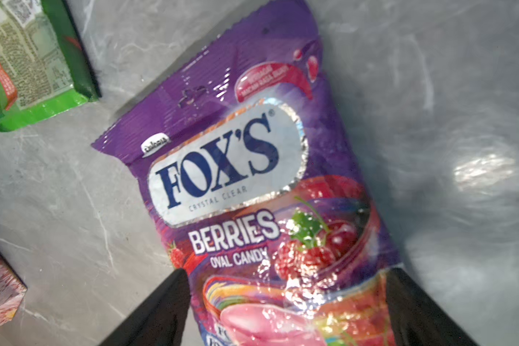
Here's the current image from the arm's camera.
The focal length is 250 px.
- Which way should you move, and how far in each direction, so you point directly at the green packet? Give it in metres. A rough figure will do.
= left 0.18 and up 0.07
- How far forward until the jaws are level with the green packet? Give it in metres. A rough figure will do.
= 0.10
